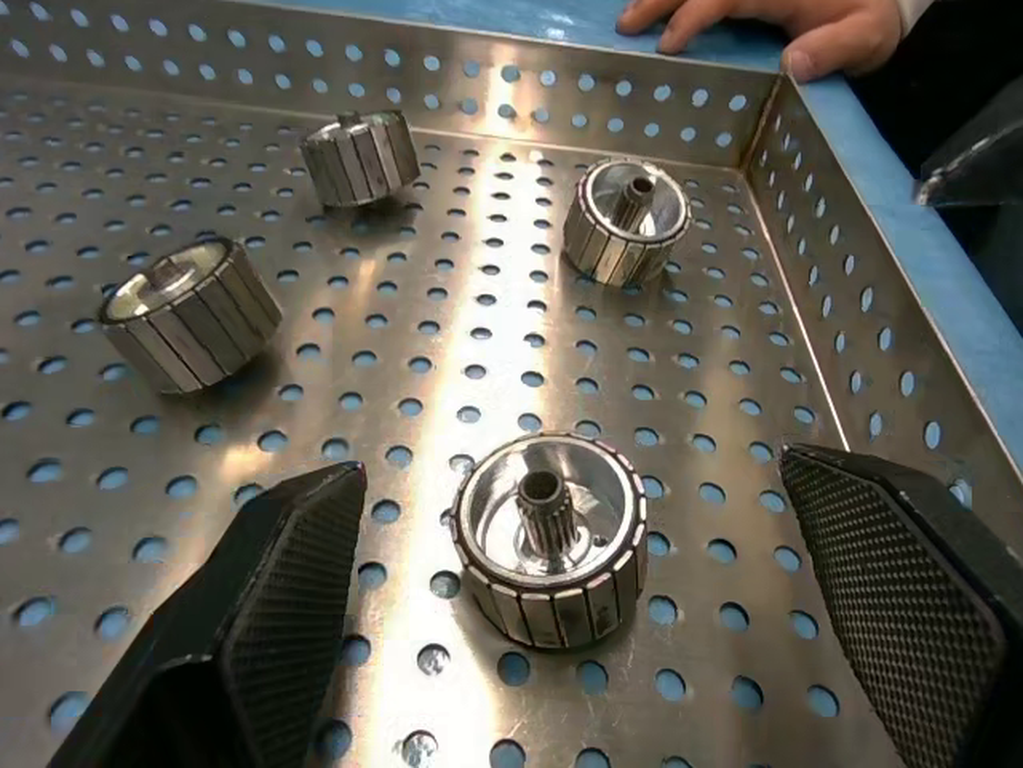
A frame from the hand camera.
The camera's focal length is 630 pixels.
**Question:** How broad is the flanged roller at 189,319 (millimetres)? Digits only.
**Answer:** 34

